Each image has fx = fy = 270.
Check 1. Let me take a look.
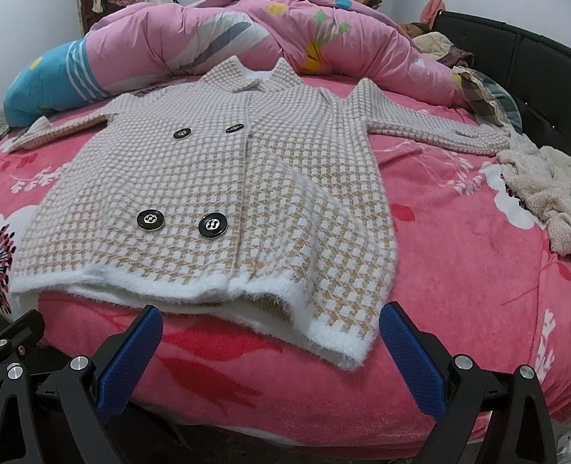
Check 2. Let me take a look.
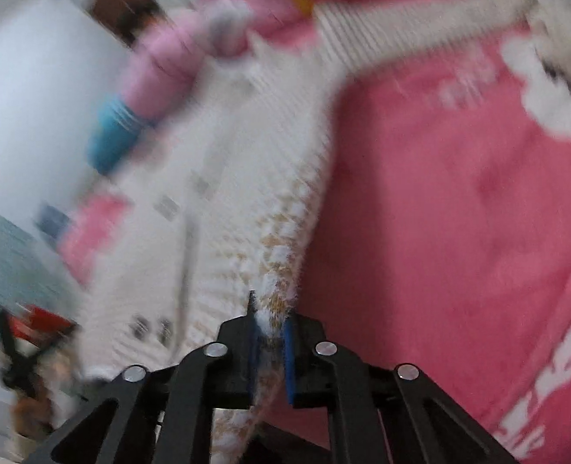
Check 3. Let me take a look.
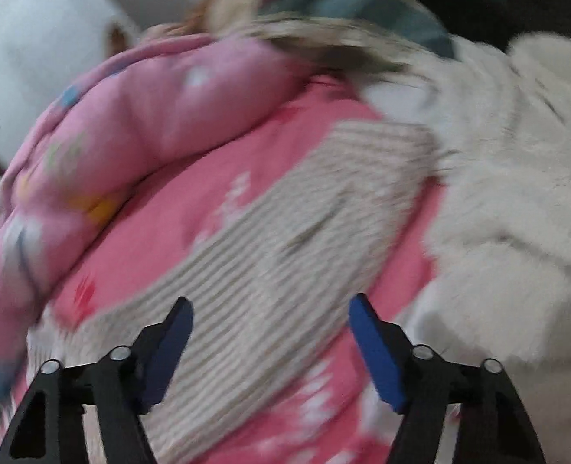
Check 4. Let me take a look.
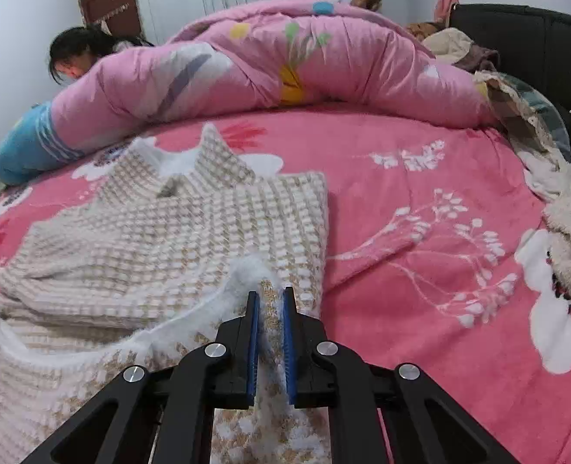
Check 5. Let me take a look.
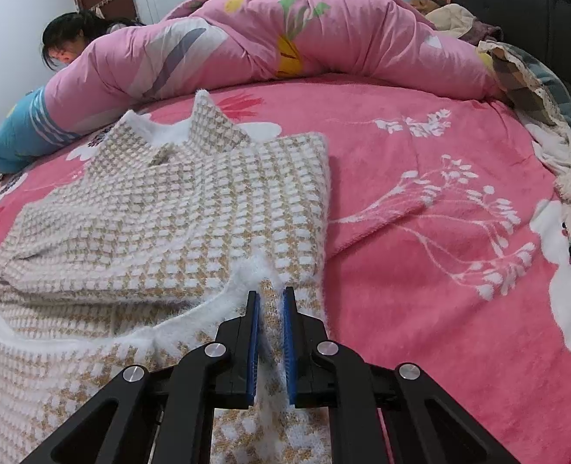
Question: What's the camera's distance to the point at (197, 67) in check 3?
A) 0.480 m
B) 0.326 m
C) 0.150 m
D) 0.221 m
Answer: B

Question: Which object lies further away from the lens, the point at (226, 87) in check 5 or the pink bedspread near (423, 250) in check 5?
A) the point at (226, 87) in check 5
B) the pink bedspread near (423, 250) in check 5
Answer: A

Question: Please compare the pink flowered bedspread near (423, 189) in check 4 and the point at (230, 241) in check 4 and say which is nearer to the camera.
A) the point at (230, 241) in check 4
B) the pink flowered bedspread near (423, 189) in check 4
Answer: A

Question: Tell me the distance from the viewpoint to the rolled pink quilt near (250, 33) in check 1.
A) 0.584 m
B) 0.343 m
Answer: A

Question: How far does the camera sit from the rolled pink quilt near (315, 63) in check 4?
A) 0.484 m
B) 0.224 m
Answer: A

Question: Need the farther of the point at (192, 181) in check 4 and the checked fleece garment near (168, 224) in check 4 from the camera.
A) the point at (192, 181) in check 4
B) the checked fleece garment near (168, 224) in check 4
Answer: A

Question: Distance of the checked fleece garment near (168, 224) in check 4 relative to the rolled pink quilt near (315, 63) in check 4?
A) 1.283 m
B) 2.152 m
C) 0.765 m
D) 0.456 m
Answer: D

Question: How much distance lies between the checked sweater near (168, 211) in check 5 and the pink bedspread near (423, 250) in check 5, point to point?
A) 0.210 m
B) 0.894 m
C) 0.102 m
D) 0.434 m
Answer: A

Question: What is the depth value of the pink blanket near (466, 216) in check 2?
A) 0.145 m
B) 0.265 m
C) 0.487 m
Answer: A

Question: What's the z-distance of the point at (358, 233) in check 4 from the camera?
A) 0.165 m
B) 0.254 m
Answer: B

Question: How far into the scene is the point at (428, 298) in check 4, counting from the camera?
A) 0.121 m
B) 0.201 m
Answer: B

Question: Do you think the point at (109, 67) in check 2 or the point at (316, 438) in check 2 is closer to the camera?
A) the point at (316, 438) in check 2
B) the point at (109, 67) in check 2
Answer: A

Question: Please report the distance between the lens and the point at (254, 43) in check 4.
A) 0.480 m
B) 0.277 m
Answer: A

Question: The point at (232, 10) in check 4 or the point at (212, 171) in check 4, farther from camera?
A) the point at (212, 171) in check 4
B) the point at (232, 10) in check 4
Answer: B

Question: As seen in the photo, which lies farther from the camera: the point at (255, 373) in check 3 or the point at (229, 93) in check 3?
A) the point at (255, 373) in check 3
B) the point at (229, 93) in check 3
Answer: B

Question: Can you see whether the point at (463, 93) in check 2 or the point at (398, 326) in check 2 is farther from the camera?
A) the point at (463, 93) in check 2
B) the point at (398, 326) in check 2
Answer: A

